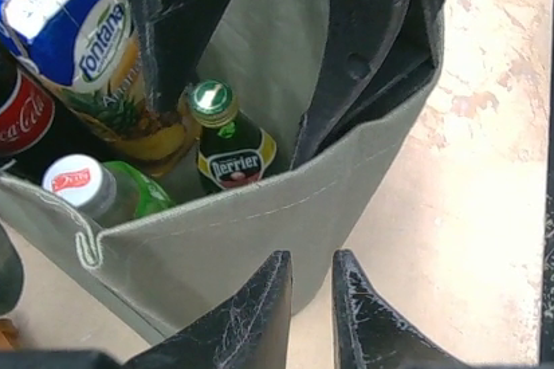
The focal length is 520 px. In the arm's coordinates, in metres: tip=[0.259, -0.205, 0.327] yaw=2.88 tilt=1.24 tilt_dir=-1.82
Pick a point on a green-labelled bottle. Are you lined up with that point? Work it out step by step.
Green-labelled bottle: at (236, 150)
Where the gripper would land, going straight down: (340, 354)
Error right in the picture ≈ -0.066 m
Error up in the picture ≈ 0.118 m
Picture right, in the arm's axes = (cos(yaw), sin(yaw)) = (cos(2.88), sin(2.88)) = (-0.966, 0.259)
Picture up, in the arm's axes = (-sin(yaw), cos(yaw)) = (-0.259, -0.966)
Move = error right × picture right + error up × picture up = -0.066 × (-0.966, 0.259) + 0.118 × (-0.259, -0.966) = (0.033, -0.131) m
Goal = tip + move = (0.259, -0.205) + (0.033, -0.131) = (0.292, -0.336) m
Distance to move = √(0.033² + (-0.131)²) = 0.135 m
Lined up (within 0.02 m)? 0.135 ≥ 0.02, so no
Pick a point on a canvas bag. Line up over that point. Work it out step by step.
Canvas bag: at (160, 270)
Where the gripper would land, going straight down: (340, 354)
Error right in the picture ≈ -0.059 m
Error up in the picture ≈ 0.008 m
Picture right, in the arm's axes = (cos(yaw), sin(yaw)) = (cos(2.88), sin(2.88)) = (-0.966, 0.259)
Picture up, in the arm's axes = (-sin(yaw), cos(yaw)) = (-0.259, -0.966)
Move = error right × picture right + error up × picture up = -0.059 × (-0.966, 0.259) + 0.008 × (-0.259, -0.966) = (0.055, -0.023) m
Goal = tip + move = (0.259, -0.205) + (0.055, -0.023) = (0.314, -0.228) m
Distance to move = √(0.055² + (-0.023)²) = 0.060 m
Lined up already (within 0.02 m)? 0.060 ≥ 0.02, so no
